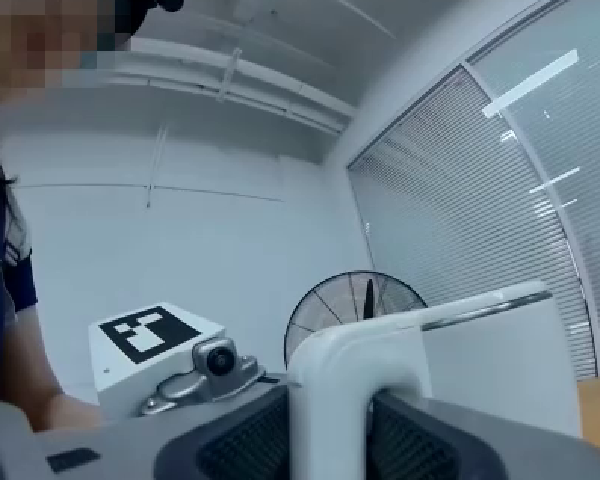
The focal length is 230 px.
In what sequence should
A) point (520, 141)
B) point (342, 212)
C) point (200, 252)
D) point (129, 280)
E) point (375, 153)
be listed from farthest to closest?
point (342, 212), point (375, 153), point (200, 252), point (129, 280), point (520, 141)

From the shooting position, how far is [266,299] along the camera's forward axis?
1.145 metres

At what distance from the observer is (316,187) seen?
167.2 centimetres

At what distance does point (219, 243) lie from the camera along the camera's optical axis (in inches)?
46.81

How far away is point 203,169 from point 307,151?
2.784 feet

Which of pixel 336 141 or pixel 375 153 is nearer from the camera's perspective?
pixel 375 153

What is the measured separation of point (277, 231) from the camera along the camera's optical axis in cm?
136.3

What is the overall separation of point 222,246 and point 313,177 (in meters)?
0.888

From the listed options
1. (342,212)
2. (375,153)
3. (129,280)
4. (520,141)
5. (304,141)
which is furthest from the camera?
(304,141)

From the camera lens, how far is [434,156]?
1.027m

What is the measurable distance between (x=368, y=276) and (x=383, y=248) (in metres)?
0.365

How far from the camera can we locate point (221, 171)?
4.580 ft

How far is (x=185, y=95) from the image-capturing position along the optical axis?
155.8cm

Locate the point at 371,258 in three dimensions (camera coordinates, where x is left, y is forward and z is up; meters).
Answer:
(-0.434, 1.345, -0.112)

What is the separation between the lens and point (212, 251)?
1.151 m

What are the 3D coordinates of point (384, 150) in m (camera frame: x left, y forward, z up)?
(-0.506, 1.314, 0.568)

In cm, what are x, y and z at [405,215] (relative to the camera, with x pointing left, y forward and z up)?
(-57.2, 116.1, 14.7)

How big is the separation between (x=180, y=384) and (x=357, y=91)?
1.922 m

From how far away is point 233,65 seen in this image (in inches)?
44.44

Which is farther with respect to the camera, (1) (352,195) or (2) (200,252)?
(1) (352,195)

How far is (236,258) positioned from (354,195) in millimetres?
863

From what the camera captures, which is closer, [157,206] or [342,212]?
[157,206]

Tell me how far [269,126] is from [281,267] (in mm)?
1201
